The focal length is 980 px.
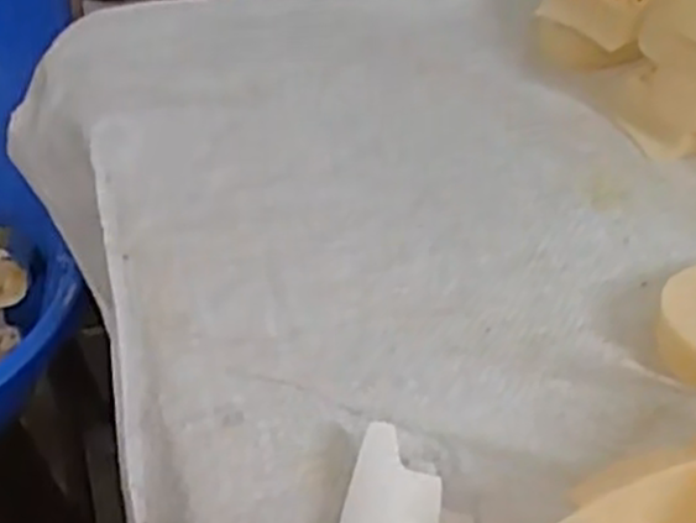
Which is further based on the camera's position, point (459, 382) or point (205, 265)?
point (205, 265)

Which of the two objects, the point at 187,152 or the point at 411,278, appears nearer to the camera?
the point at 411,278

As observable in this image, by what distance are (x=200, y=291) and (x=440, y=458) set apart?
0.12 metres

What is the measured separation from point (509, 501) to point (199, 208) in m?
0.18

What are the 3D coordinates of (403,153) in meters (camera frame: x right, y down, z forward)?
(0.025, -0.048, 0.438)

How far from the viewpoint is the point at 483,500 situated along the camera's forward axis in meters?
0.33

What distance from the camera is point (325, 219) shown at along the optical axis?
1.357ft

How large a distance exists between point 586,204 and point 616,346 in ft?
0.25

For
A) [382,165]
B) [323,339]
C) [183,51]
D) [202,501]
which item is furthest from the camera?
[183,51]

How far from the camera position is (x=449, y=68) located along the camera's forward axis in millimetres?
481

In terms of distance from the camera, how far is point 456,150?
1.440 feet

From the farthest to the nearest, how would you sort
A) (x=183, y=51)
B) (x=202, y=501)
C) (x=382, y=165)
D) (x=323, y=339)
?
(x=183, y=51), (x=382, y=165), (x=323, y=339), (x=202, y=501)

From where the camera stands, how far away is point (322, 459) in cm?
33.7

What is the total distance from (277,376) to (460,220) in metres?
0.11

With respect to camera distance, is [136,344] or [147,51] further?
[147,51]

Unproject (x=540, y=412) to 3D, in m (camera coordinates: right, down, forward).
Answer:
(0.068, 0.053, 0.347)

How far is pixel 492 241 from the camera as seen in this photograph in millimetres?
410

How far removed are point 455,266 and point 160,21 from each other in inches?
8.20

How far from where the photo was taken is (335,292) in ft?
1.27

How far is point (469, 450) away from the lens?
1.114 feet

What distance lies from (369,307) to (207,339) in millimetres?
63

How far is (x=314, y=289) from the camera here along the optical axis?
1.273ft

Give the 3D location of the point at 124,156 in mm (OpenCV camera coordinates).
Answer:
(-99, -47, 439)
